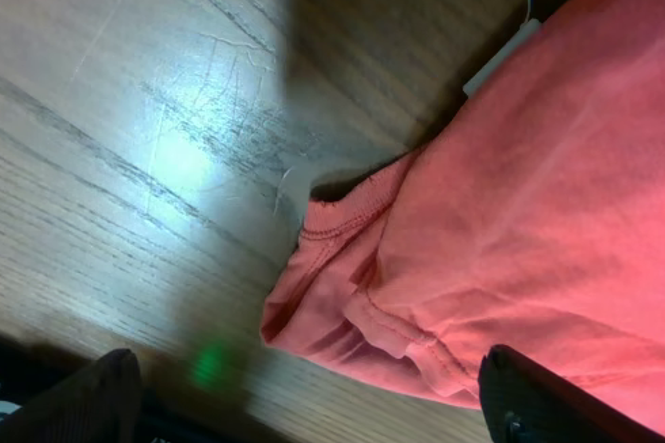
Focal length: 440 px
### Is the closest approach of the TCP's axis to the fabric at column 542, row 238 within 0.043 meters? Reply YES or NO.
NO

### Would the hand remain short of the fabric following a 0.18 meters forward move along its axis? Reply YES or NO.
NO

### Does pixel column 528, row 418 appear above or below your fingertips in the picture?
below

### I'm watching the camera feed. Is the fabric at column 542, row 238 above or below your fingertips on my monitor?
above

